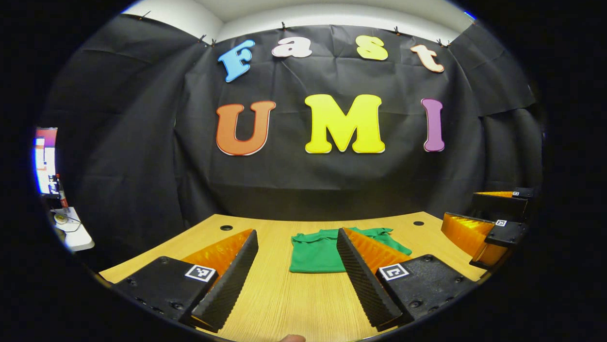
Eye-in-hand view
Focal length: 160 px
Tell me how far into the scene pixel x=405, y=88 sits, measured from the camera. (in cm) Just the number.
59.2
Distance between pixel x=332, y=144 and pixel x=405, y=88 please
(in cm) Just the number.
57.1
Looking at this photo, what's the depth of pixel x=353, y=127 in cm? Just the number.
63.5
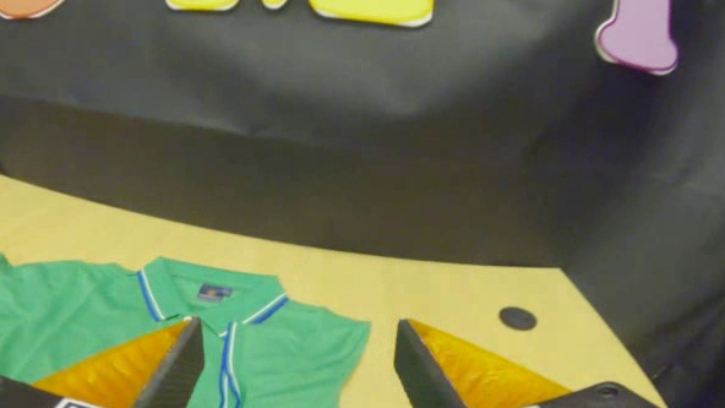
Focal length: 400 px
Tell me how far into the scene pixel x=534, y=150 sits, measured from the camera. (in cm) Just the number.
47.0
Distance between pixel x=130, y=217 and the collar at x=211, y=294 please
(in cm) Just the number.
23.9
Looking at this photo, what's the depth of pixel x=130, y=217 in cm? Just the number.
53.0
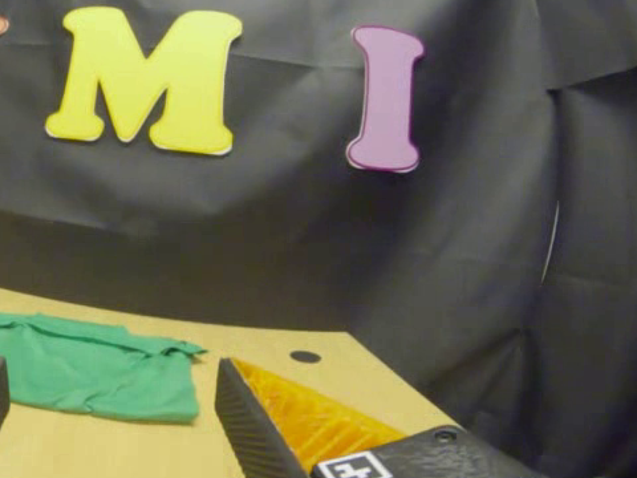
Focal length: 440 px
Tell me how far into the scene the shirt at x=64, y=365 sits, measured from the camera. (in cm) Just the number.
45.4
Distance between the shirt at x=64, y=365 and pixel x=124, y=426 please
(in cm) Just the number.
14.0
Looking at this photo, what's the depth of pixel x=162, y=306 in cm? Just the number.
76.0
